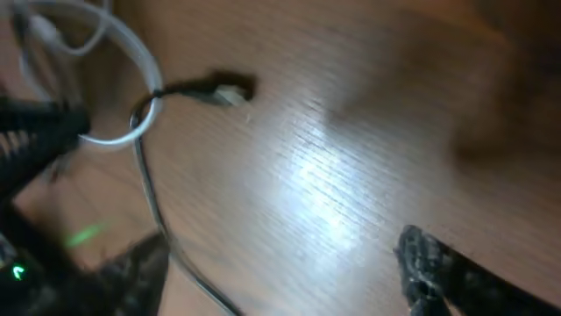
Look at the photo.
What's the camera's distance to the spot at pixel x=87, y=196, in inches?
11.2 in
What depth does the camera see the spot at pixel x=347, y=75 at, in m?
0.123 m
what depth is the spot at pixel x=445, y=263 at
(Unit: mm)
75 mm
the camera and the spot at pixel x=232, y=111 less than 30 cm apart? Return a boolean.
True
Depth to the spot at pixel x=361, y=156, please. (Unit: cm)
13.1 cm
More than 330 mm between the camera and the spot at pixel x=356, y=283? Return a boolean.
False
